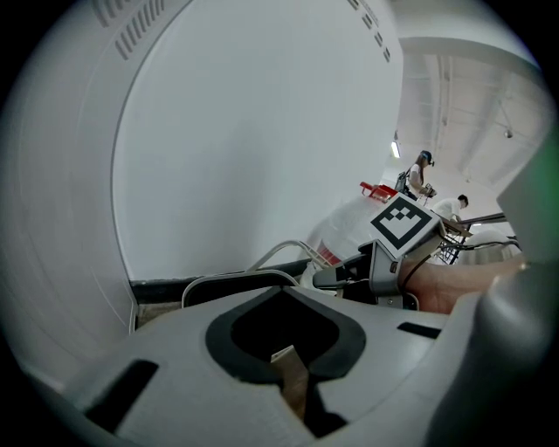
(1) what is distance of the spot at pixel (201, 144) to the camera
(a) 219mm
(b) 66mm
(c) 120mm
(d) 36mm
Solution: (a) 219mm
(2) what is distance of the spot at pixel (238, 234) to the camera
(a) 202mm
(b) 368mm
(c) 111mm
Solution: (b) 368mm
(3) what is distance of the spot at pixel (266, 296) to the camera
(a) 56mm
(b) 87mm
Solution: (b) 87mm
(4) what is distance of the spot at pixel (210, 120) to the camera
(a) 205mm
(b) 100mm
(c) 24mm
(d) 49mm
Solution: (a) 205mm
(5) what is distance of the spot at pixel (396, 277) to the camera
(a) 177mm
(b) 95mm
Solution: (b) 95mm
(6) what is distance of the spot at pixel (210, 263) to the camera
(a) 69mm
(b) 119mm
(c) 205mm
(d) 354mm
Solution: (d) 354mm
